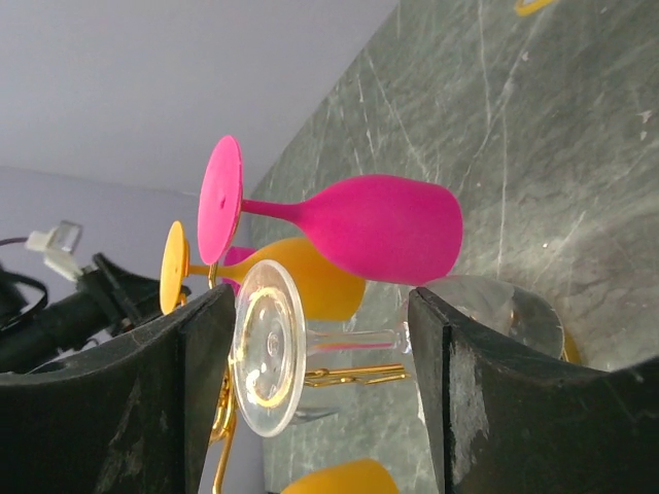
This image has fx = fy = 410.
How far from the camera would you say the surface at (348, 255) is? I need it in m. About 0.268 metres.
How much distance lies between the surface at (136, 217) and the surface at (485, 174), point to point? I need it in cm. Straight line: 80.6 centimetres.
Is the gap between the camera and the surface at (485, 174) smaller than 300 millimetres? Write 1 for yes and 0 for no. 0
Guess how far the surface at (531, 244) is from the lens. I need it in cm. It's about 39.6 centimetres away.
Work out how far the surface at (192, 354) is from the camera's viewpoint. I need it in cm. 10.5 centimetres, roughly.
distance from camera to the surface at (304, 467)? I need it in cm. About 70.6 centimetres from the camera.
